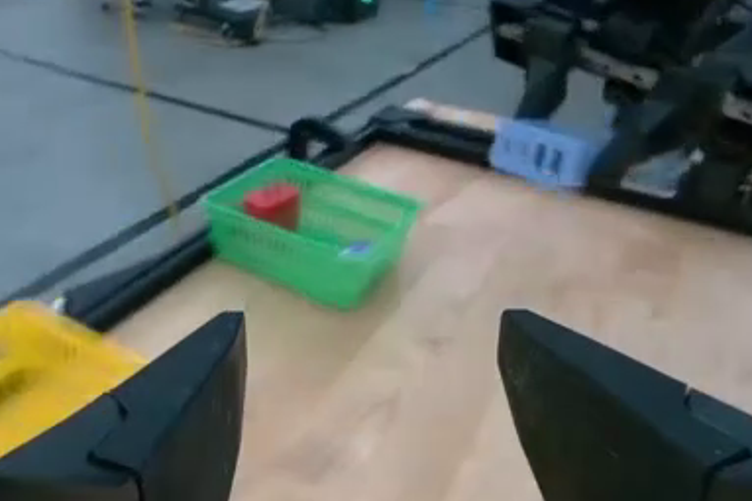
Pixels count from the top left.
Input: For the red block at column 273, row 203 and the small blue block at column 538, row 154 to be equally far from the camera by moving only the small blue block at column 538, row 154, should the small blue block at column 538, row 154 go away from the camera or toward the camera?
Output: away from the camera
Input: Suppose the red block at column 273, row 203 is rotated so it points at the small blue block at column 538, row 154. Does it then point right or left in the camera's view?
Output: right
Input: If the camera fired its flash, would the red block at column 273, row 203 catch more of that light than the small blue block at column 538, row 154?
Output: no
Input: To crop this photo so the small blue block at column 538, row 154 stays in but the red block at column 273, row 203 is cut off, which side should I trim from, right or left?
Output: left
